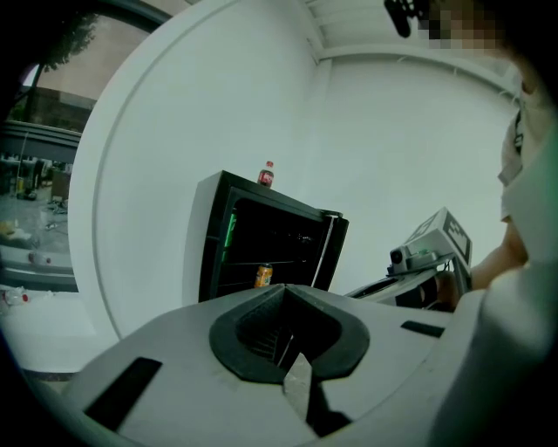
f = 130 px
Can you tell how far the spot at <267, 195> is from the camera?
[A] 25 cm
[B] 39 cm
[A] 25 cm
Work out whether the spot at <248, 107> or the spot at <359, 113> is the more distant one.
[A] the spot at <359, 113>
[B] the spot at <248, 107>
[A] the spot at <359, 113>
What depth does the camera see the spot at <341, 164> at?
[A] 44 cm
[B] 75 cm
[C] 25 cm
[B] 75 cm
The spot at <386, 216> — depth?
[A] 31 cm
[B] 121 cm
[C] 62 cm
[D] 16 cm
[C] 62 cm
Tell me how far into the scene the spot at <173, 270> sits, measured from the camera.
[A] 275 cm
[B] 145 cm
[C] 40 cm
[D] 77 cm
[C] 40 cm
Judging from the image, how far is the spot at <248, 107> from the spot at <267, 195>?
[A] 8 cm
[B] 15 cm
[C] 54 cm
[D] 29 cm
[C] 54 cm
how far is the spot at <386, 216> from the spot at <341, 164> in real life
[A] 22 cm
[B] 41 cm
[B] 41 cm
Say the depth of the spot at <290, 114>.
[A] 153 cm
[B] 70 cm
[B] 70 cm
